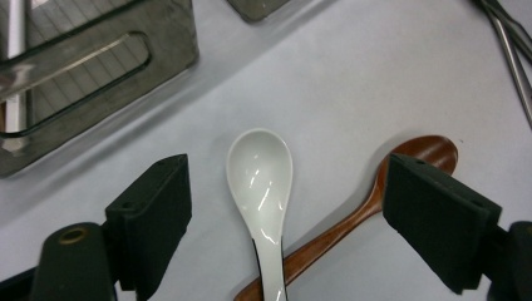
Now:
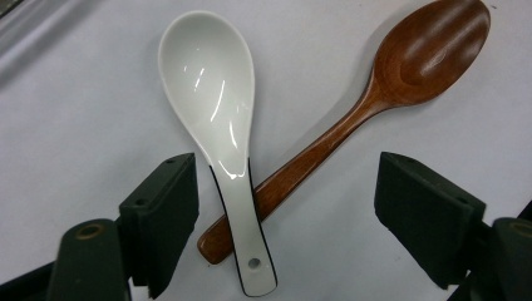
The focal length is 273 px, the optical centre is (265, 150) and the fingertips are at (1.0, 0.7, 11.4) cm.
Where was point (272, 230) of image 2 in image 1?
[293, 294]
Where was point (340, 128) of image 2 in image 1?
[350, 220]
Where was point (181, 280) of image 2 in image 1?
out of view
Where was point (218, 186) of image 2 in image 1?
[257, 251]
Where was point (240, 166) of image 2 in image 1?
[276, 238]
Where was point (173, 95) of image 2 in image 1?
[234, 188]
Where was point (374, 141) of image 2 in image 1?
[374, 231]
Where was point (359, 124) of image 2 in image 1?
[364, 219]
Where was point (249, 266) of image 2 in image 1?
out of view
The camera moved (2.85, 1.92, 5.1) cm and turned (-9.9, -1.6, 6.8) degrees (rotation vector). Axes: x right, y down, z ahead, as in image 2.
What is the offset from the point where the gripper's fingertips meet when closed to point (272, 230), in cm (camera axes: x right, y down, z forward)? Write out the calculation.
In image 1: (293, 294)
Lens distortion: small
With the camera's turn undone = (293, 294) rotated by (9.9, 1.6, -6.8) degrees = (312, 234)
Disparity in x = 312 - 272 = 40 px
Pixels from centre = 312 - 265 = 47 px
Depth = (focal length * move right - pixels from centre * move ahead) / disparity = (273 * 2.85 - 47 * 5.1) / 40 = (778.05 - 239.7) / 40 = 538.35 / 40 = 13.5 cm
Right of the camera = (x - centre x) * depth / focal length = (272 - 265) * 13.5 / 273 = 0.3 cm
Down from the camera = (y - centre y) * depth / focal length = (230 - 150) * 13.5 / 273 = 4.0 cm
Offset = (right, down, depth) - fingertips = (0.3, 4.0, 13.5) - (1.0, 0.7, 11.4) = (-0.7, 3.3, 2.1) cm
Would the fingertips close on that exact spot? no
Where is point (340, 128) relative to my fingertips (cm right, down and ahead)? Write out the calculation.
In image 1: (350, 220)
Lens distortion: small
With the camera's turn undone = (350, 220) rotated by (9.9, 1.6, -6.8) degrees = (361, 161)
Disparity in y = 161 - 128 = 33 px
Pixels from centre = 161 - 150 = 11 px
Depth = (focal length * move down - pixels from centre * move ahead) / disparity = (273 * 1.92 - 11 * 5.1) / 33 = (524.16 - 56.1) / 33 = 468.06 / 33 = 14.2 cm
Right of the camera = (x - centre x) * depth / focal length = (340 - 265) * 14.2 / 273 = 3.9 cm
Down from the camera = (y - centre y) * depth / focal length = (128 - 150) * 14.2 / 273 = -1.1 cm
Offset = (right, down, depth) - fingertips = (3.9, -1.1, 14.2) - (1.0, 0.7, 11.4) = (2.9, -1.8, 2.8) cm
Would the fingertips close on that exact spot? no
